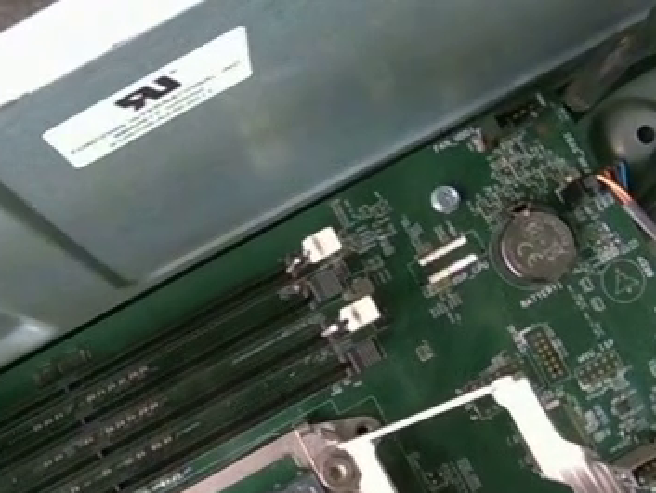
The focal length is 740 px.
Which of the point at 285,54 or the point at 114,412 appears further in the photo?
the point at 114,412

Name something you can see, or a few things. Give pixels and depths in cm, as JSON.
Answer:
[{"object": "cpu cover", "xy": [582, 482], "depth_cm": 15.1}]

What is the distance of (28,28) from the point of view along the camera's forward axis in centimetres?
6.0

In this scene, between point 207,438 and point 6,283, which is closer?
point 6,283

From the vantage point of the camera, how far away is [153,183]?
0.135m

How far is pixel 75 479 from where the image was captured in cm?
19.1

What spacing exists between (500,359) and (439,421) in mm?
24

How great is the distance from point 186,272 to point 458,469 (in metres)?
0.094

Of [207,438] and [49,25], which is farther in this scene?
[207,438]

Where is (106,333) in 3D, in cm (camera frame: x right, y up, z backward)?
(-6.3, -2.5, -20.3)

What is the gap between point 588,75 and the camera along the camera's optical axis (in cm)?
21.3

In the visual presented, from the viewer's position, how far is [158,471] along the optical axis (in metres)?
0.189

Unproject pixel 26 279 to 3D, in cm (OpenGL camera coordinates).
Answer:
(-6.1, -0.6, -14.4)

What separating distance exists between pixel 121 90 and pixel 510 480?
0.517ft

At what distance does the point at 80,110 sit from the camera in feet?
0.310

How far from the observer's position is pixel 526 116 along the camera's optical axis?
22.2 cm

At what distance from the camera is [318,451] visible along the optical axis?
0.196 meters

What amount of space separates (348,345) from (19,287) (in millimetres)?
92
